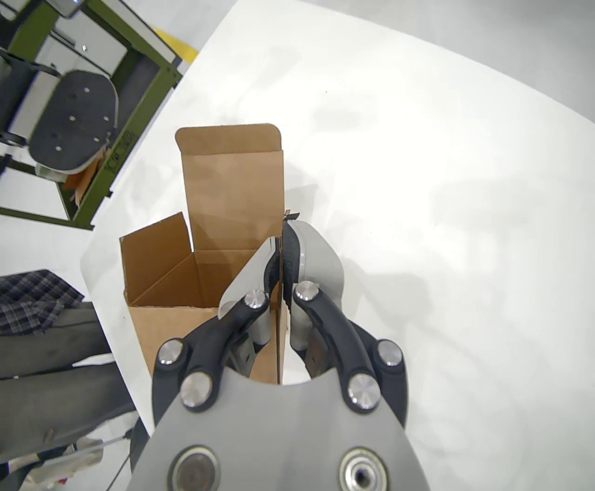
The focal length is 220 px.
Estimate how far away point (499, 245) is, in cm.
17.1
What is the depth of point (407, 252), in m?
0.20
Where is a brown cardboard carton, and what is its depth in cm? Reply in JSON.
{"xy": [232, 168], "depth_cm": 16.9}
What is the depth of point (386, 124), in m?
0.22
